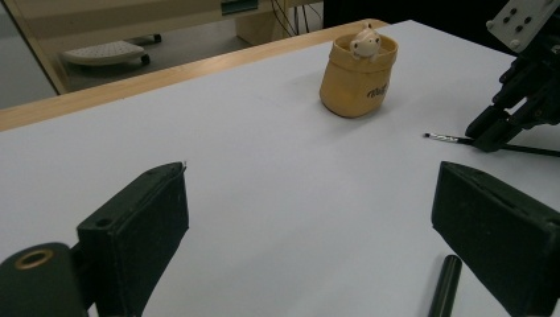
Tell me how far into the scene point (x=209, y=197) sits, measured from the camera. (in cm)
25.7
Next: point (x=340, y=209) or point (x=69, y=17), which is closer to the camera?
point (x=340, y=209)
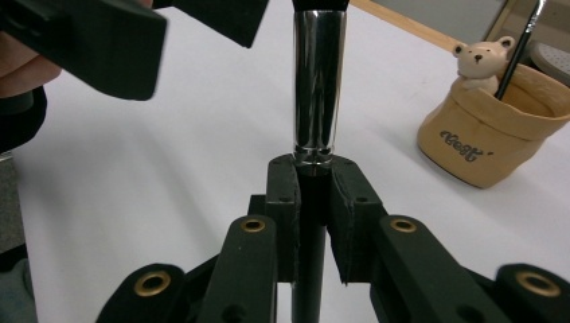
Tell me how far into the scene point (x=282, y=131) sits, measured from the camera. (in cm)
27.9
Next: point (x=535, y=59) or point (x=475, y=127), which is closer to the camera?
point (x=475, y=127)
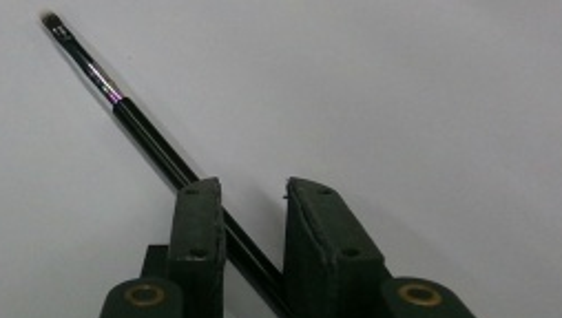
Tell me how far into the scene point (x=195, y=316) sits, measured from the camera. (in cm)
6.5
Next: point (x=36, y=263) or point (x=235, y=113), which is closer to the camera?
point (x=36, y=263)
